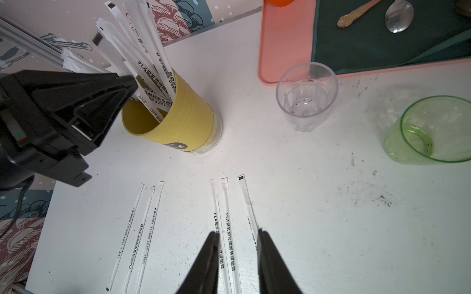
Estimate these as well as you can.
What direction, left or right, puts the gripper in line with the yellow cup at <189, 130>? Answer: left
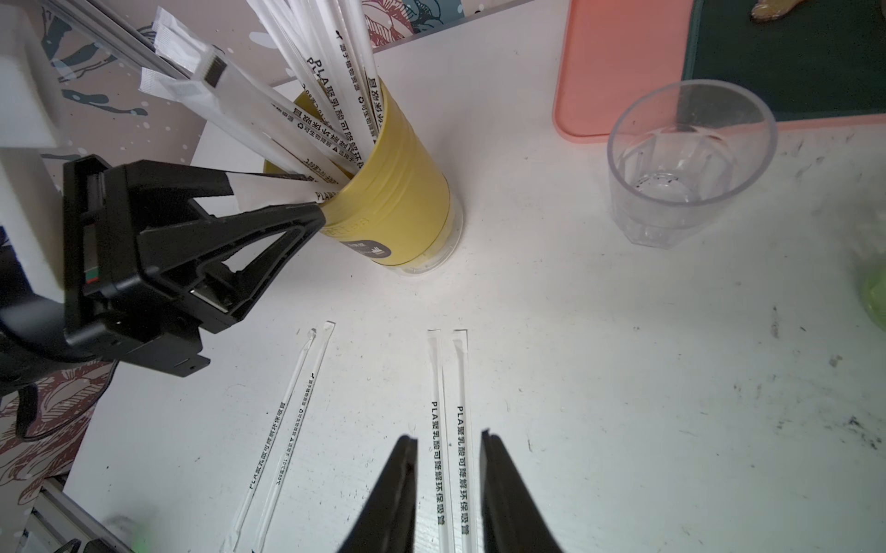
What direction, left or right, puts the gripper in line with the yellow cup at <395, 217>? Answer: left
